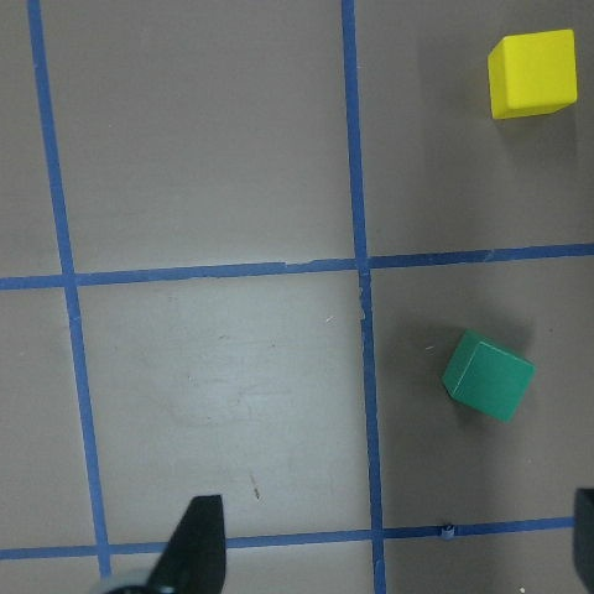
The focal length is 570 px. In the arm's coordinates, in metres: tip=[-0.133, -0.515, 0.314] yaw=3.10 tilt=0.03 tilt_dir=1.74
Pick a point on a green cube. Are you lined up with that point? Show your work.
Green cube: pixel (485, 376)
Going straight down, the gripper lands at: (362, 314)
Error right in the picture ≈ 0.093 m
Error up in the picture ≈ -0.040 m
Picture right, in the arm's axes = (cos(yaw), sin(yaw)) = (cos(3.10), sin(3.10)) = (-0.999, 0.042)
Picture up, in the arm's axes = (-sin(yaw), cos(yaw)) = (-0.042, -0.999)
Move = error right × picture right + error up × picture up = 0.093 × (-0.999, 0.042) + (-0.040) × (-0.042, -0.999) = (-0.091, 0.044) m
Goal = tip + move = (-0.133, -0.515) + (-0.091, 0.044) = (-0.224, -0.471) m
Distance to move = √((-0.091)² + 0.044²) = 0.101 m
Lined up (within 0.02 m)? 0.101 ≥ 0.02, so no
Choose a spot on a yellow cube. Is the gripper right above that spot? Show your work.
Yellow cube: pixel (532, 64)
Going straight down, the gripper lands at: (362, 314)
Error right in the picture ≈ 0.120 m
Error up in the picture ≈ 0.187 m
Picture right, in the arm's axes = (cos(yaw), sin(yaw)) = (cos(3.10), sin(3.10)) = (-0.999, 0.042)
Picture up, in the arm's axes = (-sin(yaw), cos(yaw)) = (-0.042, -0.999)
Move = error right × picture right + error up × picture up = 0.120 × (-0.999, 0.042) + 0.187 × (-0.042, -0.999) = (-0.128, -0.182) m
Goal = tip + move = (-0.133, -0.515) + (-0.128, -0.182) = (-0.261, -0.697) m
Distance to move = √((-0.128)² + (-0.182)²) = 0.223 m
Lined up (within 0.02 m)? 0.223 ≥ 0.02, so no
